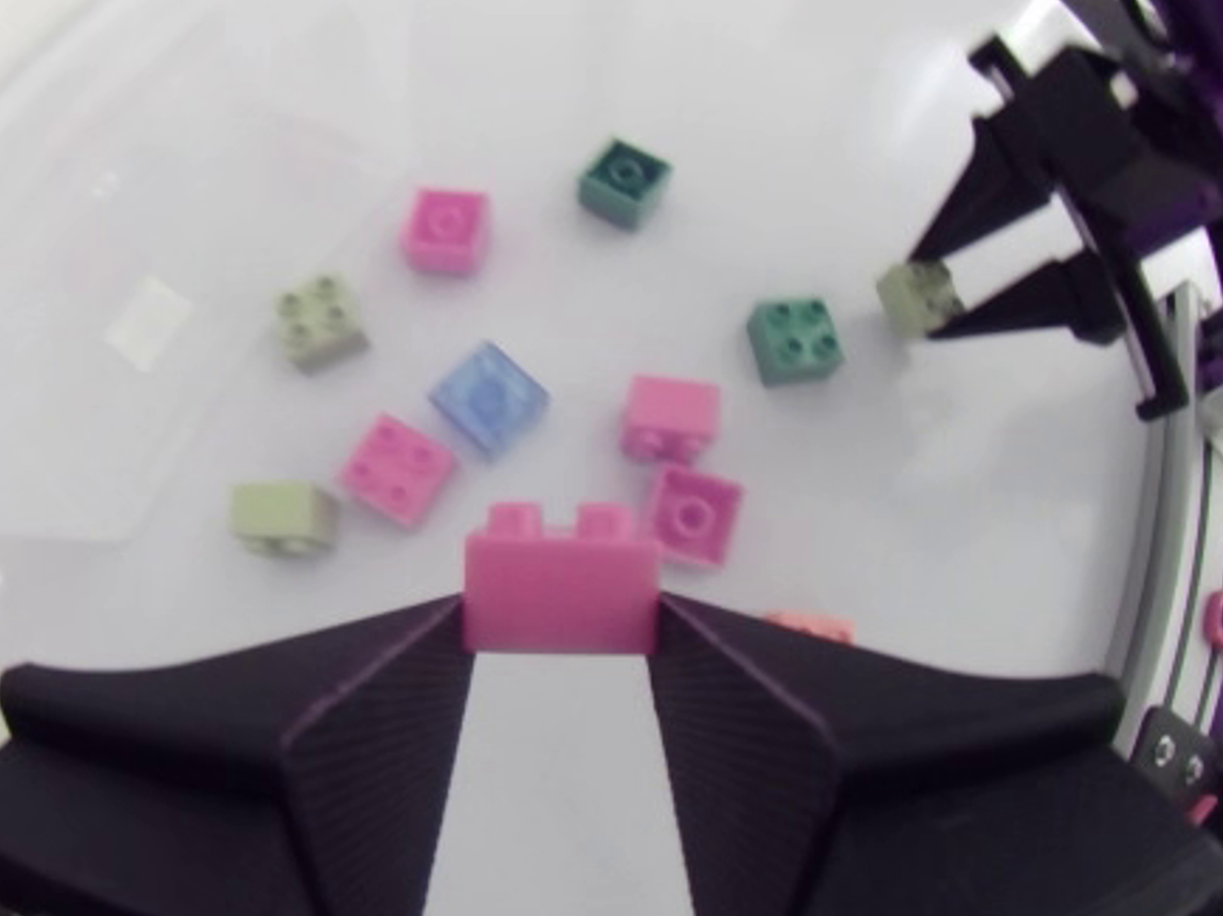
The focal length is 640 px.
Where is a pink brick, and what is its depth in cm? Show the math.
Location: (562, 576)
Opposite edges: (463, 577), (657, 577)
Size in the image = 657 - 463 = 194 px
True size ≈ 3.1 cm
Distance = focal length × true size / size in the image = 640 × 3.1 / 194 = 10.2 cm
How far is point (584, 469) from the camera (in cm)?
24.4
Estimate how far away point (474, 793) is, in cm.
20.6
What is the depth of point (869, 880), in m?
0.033
